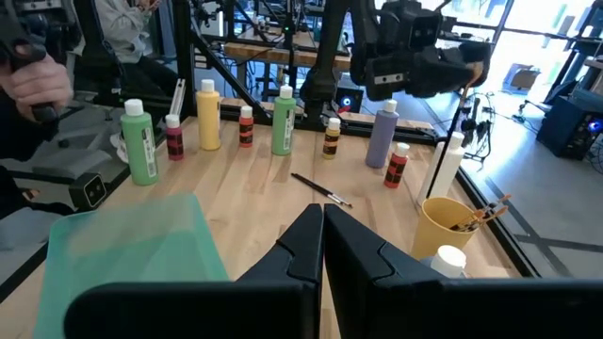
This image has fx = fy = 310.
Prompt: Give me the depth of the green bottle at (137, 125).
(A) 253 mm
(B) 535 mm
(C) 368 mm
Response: (B) 535 mm

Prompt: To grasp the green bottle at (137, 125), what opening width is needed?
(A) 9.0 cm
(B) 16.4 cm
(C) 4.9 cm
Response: (C) 4.9 cm

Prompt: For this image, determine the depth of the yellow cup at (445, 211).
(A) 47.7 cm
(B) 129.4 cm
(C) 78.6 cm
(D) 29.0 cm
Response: (A) 47.7 cm

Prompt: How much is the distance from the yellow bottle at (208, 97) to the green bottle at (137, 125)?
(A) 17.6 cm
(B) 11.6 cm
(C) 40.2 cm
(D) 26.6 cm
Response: (A) 17.6 cm

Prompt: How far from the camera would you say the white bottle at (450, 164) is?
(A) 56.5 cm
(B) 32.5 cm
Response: (A) 56.5 cm

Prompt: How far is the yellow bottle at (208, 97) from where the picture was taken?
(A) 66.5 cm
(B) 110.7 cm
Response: (A) 66.5 cm

